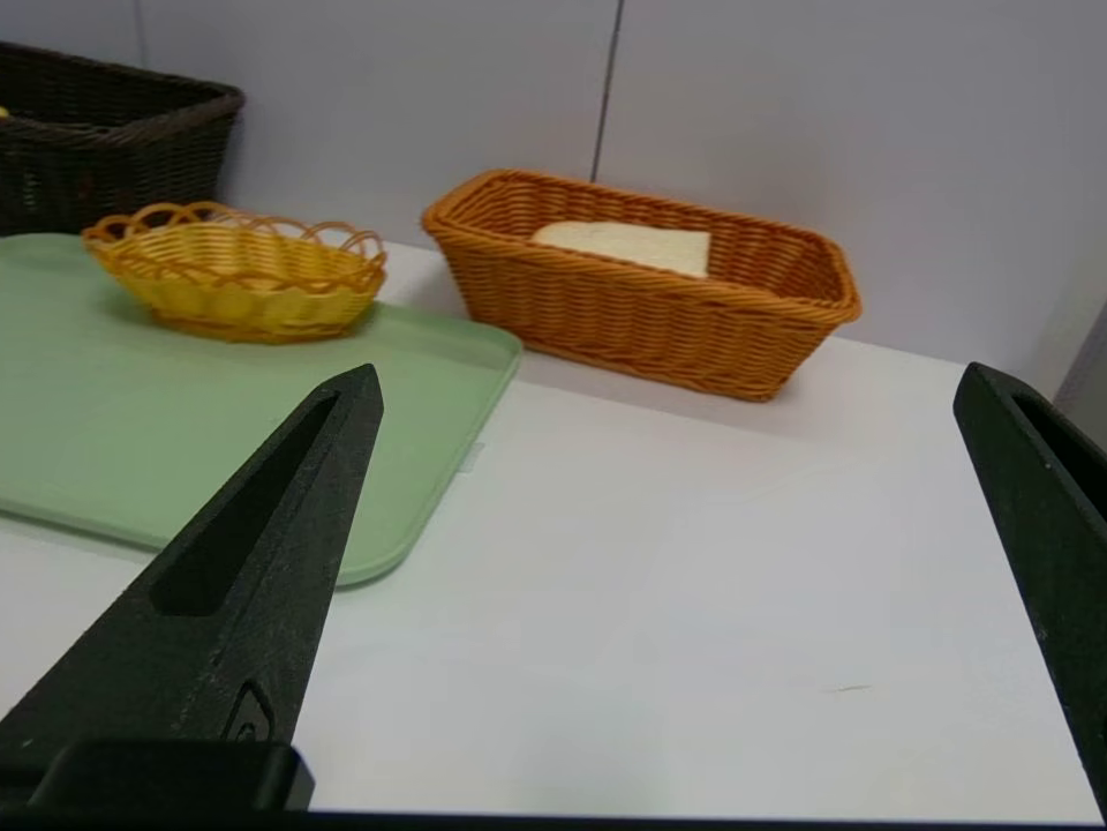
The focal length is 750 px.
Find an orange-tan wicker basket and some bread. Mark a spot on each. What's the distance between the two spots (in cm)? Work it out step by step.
Orange-tan wicker basket: pixel (720, 332), depth ≈ 48.0 cm
Bread: pixel (654, 246), depth ≈ 56.7 cm
Gap across the image ≈ 8.4 cm
Depth gap = 56.7 - 48.0 = 8.7 cm
Straight-line distance = √(gap across the image² + depth gap²) = √(8.4² + 8.7²) = 12.1 cm
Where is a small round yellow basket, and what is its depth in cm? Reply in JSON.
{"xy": [239, 275], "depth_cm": 48.8}
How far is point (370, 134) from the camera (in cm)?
63.8
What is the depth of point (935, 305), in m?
0.635
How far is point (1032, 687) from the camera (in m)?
0.325
